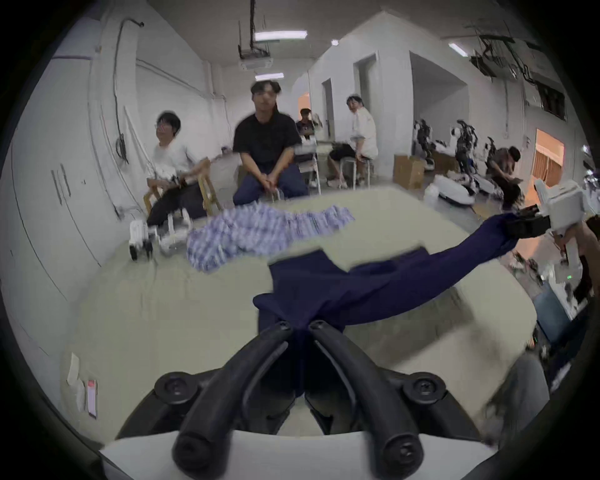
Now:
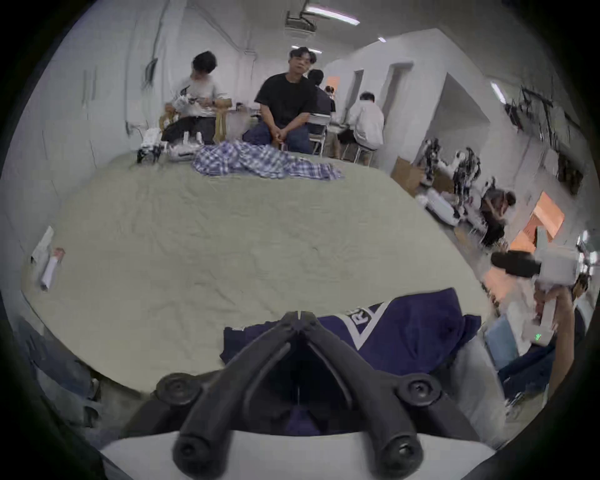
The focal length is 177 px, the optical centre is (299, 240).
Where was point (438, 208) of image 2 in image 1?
[452, 194]
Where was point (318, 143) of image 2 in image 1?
[312, 172]
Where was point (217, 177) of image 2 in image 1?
[215, 271]
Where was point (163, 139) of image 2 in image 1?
[152, 223]
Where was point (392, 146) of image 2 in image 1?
[384, 146]
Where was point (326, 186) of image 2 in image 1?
[337, 238]
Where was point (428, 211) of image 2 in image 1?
[442, 200]
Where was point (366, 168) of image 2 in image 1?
[374, 192]
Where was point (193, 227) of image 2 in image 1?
[208, 356]
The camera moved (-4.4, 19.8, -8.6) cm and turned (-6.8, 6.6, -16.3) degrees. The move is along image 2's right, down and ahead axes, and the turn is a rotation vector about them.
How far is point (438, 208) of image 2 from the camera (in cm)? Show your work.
In image 1: (452, 194)
Lens distortion: too large to triangulate
Estimated depth ≈ 201.7 cm
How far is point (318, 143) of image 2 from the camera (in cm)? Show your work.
In image 1: (312, 172)
Lens distortion: too large to triangulate
Estimated depth ≈ 198.4 cm
